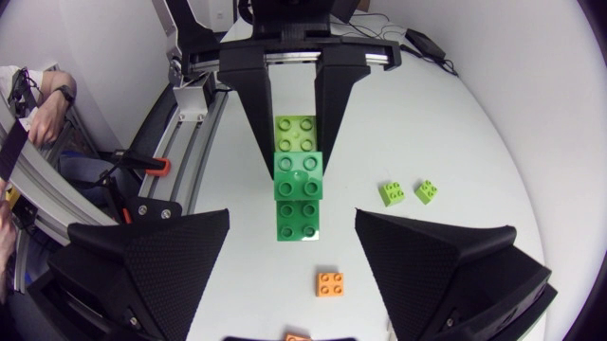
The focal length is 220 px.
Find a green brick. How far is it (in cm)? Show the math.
Position in the image: (298, 214)
Edges: (277, 221), (318, 220)
Size in the image = sqrt((318 - 277)^2 + (221 - 220)^2) = 41 px
True size ≈ 2.8 cm
Distance = focal length * true size / size in the image = 220 * 2.8 / 41 = 15.0 cm
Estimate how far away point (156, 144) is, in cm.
121.8
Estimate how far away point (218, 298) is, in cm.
22.0
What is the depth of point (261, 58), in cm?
12.3
